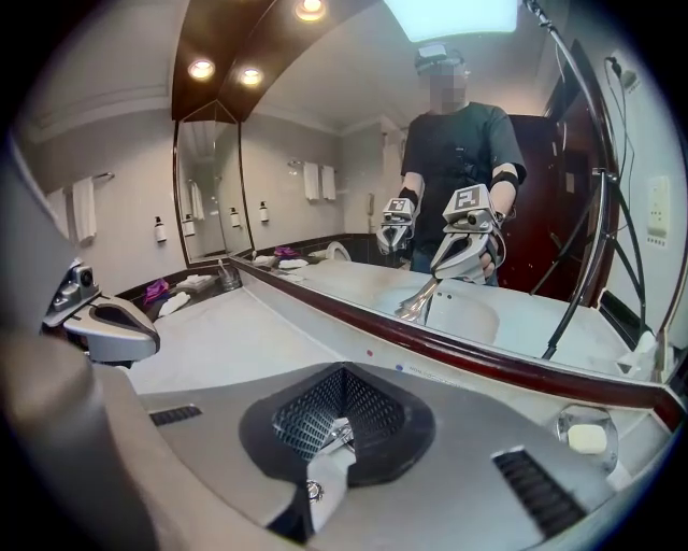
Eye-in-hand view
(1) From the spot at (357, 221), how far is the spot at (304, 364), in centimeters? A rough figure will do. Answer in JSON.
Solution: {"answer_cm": 179}
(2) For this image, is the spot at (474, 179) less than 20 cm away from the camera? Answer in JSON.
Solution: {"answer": false}
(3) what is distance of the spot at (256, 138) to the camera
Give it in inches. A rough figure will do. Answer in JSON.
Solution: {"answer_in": 40}
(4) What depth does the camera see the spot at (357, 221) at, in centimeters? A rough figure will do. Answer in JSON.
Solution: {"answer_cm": 186}
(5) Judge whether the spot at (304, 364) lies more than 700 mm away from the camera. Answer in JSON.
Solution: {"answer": false}
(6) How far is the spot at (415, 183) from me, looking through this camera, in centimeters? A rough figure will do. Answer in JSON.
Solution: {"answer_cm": 61}
